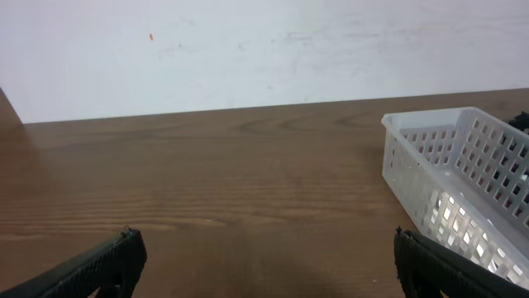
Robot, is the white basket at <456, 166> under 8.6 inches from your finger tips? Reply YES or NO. NO
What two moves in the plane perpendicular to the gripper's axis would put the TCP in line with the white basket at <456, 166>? right 10.5 inches; down 4.5 inches
